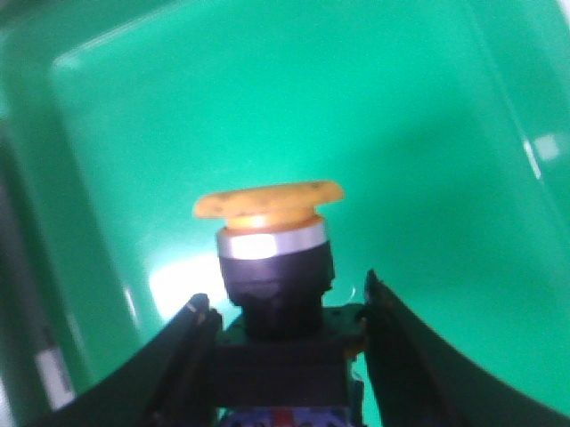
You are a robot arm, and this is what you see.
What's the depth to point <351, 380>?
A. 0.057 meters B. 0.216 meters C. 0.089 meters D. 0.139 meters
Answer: C
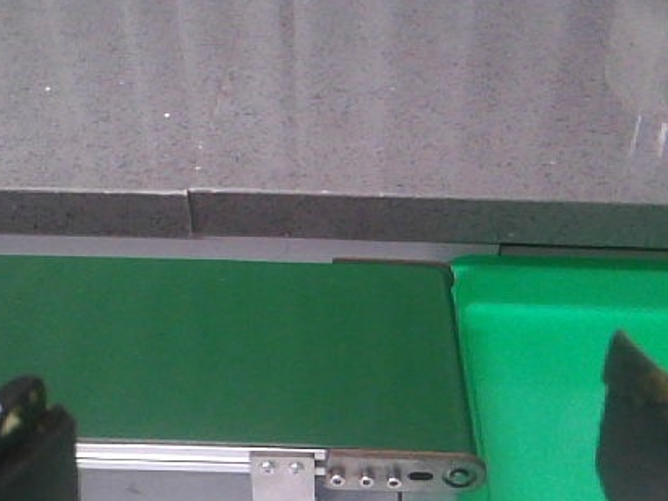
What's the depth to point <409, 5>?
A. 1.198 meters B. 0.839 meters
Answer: B
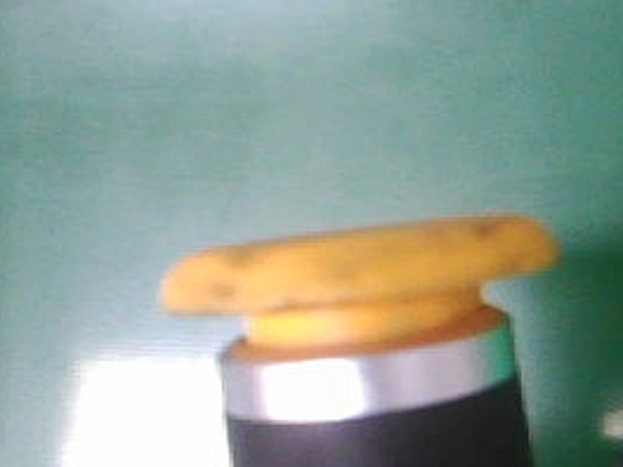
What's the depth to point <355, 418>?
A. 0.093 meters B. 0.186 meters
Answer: A
